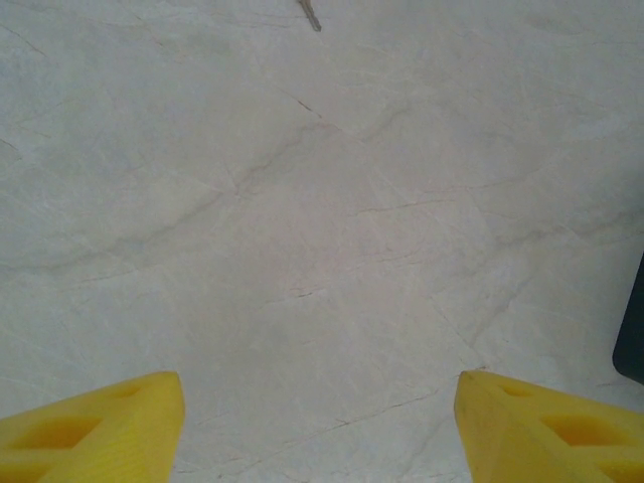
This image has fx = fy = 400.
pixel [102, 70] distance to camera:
221mm
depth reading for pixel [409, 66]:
259mm
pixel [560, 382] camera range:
264mm
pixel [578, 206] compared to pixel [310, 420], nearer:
Pixel [310, 420]
